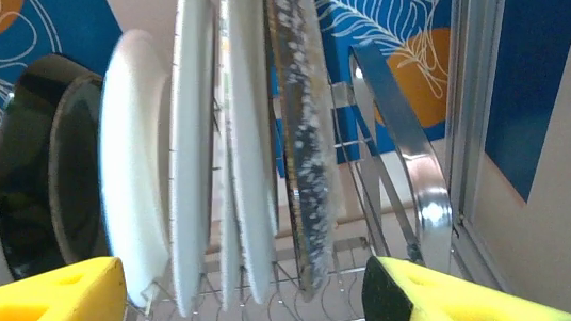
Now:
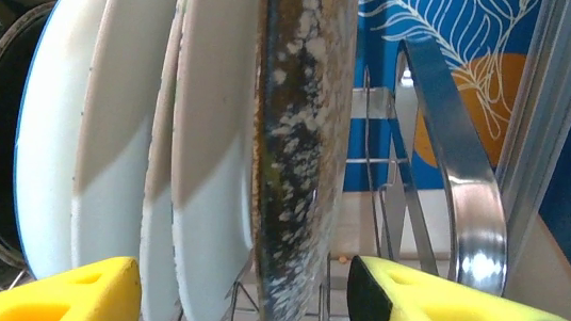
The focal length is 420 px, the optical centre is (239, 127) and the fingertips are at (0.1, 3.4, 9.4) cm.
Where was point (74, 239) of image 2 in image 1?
[175, 256]
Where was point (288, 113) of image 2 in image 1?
[305, 161]
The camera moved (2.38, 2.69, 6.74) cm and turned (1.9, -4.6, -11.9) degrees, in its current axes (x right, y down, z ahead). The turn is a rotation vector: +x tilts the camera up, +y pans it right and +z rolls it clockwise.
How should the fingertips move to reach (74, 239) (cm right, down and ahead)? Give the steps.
Match in image 1: (175, 256)
Lens distortion: small
With the camera's turn undone = (175, 256) rotated by (-1.9, 4.6, 11.9) degrees = (182, 257)
Disparity in x = 182 − 74 = 108 px
Pixels from centre = 182 − 239 = -57 px
Depth = (focal length × move right − pixels from centre × move ahead) / disparity = (420 × 2.38 − (-57) × 6.74) / 108 = (999.6 − (-384.18)) / 108 = 1383.78 / 108 = 12.8 cm
Right of the camera = (x − centre x) × depth / focal length = (74 − 239) × 12.8 / 420 = -5.0 cm
Down from the camera = (y − centre y) × depth / focal length = (239 − 127) × 12.8 / 420 = 3.4 cm
From the fingertips = (right, down, depth) − fingertips = (-5.0, 3.4, 12.8) − (0.1, 3.4, 9.4) = (-5.1, 0.0, 3.4) cm
Would closing now pinch that exact spot? no
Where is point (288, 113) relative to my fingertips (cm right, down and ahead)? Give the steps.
Match in image 1: (305, 161)
Lens distortion: small
With the camera's turn undone = (305, 161) rotated by (-1.9, 4.6, 11.9) degrees = (330, 192)
Disparity in y = 192 − 113 = 79 px
Pixels from centre = 192 − 127 = 65 px
Depth = (focal length × move down − pixels from centre × move ahead) / disparity = (420 × 2.69 − 65 × 6.74) / 79 = (1129.8 − 438.1) / 79 = 691.7 / 79 = 8.8 cm
Right of the camera = (x − centre x) × depth / focal length = (288 − 239) × 8.8 / 420 = 1.0 cm
Down from the camera = (y − centre y) × depth / focal length = (113 − 127) × 8.8 / 420 = -0.3 cm
From the fingertips = (right, down, depth) − fingertips = (1.0, -0.3, 8.8) − (0.1, 3.4, 9.4) = (0.9, -3.7, -0.6) cm
Would closing now pinch that exact spot? no
